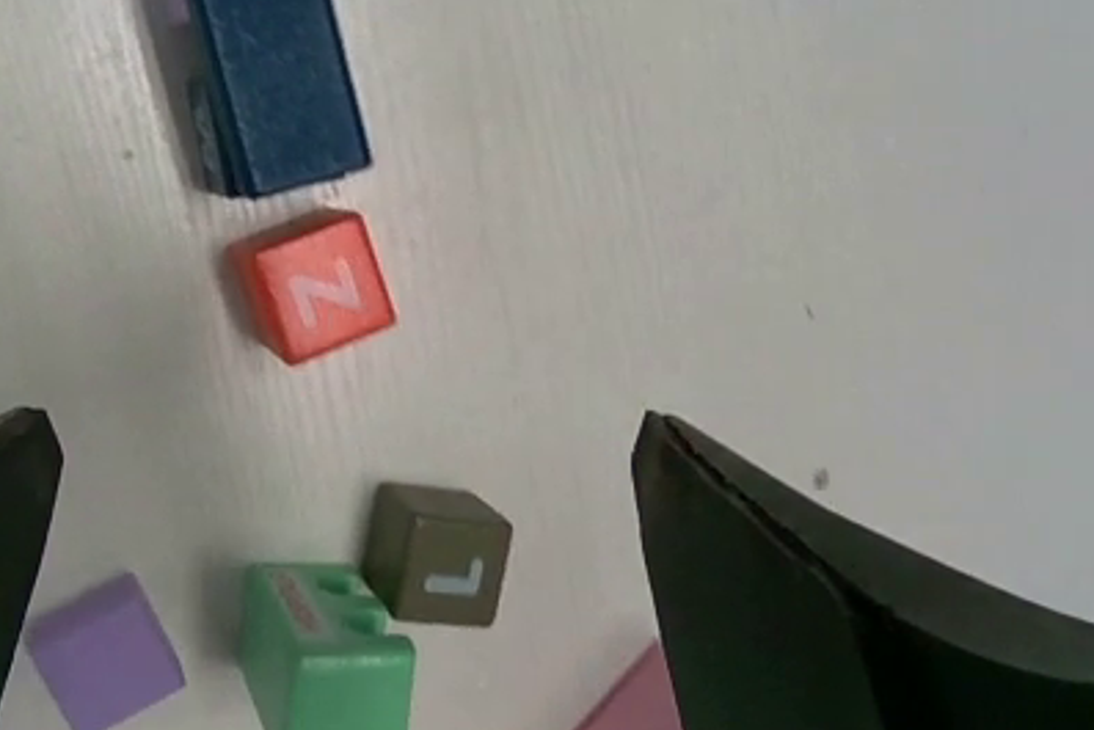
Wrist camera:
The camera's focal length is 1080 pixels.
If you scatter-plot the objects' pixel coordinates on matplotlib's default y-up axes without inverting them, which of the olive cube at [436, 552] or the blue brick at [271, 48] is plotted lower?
the blue brick
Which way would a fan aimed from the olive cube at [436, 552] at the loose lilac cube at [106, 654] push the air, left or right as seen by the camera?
left
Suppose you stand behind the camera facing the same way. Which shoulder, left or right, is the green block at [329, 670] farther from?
right
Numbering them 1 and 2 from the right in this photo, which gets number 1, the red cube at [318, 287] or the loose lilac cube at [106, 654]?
the red cube
